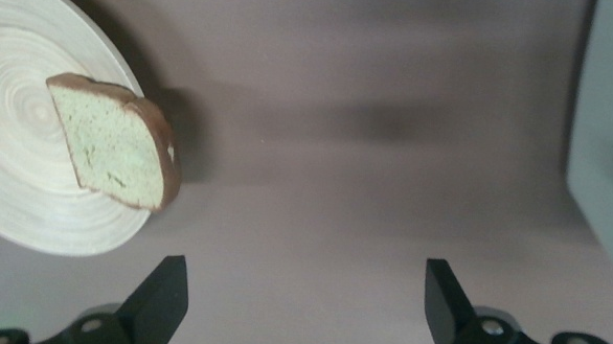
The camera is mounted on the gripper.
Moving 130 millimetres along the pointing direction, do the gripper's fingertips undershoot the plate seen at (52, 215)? yes
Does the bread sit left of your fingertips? yes
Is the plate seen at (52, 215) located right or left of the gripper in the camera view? left
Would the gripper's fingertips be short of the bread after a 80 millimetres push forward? yes
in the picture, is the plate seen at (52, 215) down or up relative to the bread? down
